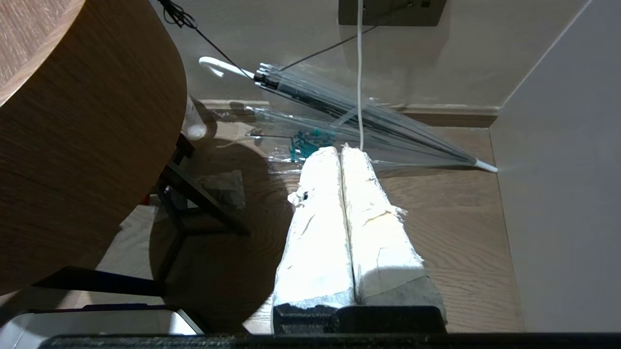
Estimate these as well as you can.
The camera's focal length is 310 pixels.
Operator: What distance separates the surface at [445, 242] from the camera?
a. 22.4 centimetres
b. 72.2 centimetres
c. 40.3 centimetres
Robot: b
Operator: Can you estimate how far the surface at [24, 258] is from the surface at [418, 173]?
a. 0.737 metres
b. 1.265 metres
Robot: a
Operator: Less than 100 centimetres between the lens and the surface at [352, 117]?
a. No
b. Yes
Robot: b
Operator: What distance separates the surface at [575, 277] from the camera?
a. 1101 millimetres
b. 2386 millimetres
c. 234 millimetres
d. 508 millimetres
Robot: d
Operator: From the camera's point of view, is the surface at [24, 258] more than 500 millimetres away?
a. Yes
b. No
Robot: b
